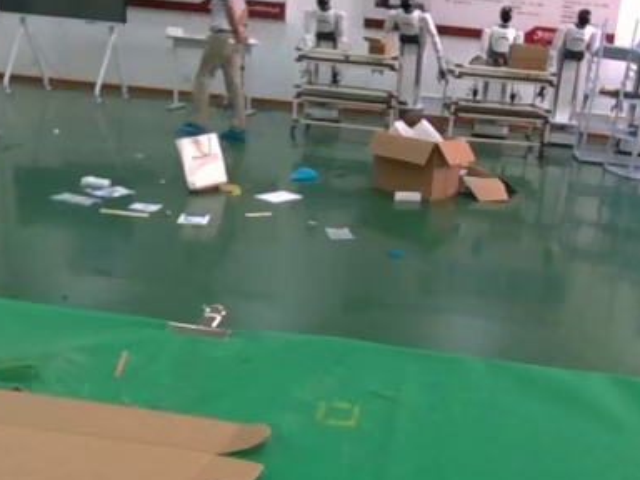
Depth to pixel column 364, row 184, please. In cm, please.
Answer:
~470.4cm
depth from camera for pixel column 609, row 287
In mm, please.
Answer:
~2921mm
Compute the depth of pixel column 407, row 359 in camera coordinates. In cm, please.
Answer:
~74.5cm
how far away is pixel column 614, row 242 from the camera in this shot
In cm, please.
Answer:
~357.1cm
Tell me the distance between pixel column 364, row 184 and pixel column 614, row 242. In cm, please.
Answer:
~181.9cm
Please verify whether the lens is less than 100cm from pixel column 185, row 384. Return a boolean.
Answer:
true
